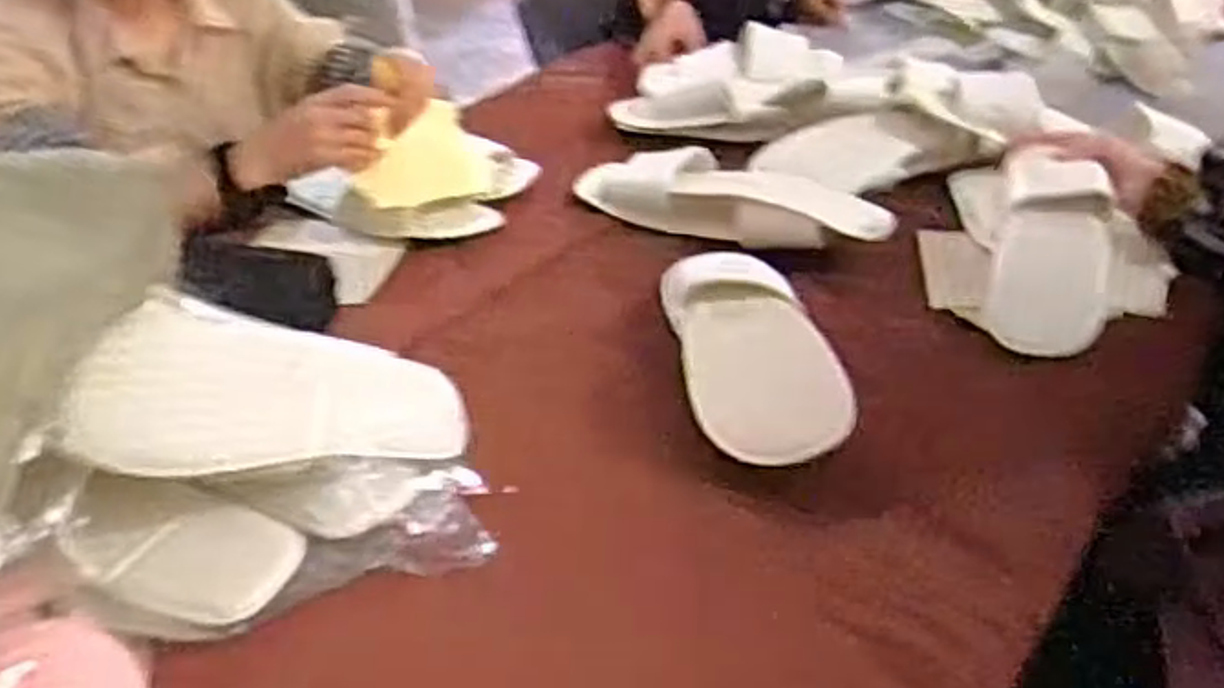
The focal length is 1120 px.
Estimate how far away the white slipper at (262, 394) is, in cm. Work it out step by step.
Edge pixels: (87, 354), (461, 455)
Actual size across the line of sight: about 27.5 cm
Size in pixels = sqrt((461 - 87)^2 + (455 - 354)^2) = 387 px
Depth = focal length * actual size / size in pixels = 1120 * 27.5 / 387 = 79.6 cm
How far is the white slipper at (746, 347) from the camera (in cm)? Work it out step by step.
Edge pixels: (727, 252), (792, 466)
Actual size across the line of sight: about 18.7 cm
Size in pixels = sqrt((792 - 727)^2 + (466 - 252)^2) = 224 px
Depth = focal length * actual size / size in pixels = 1120 * 18.7 / 224 = 93.5 cm
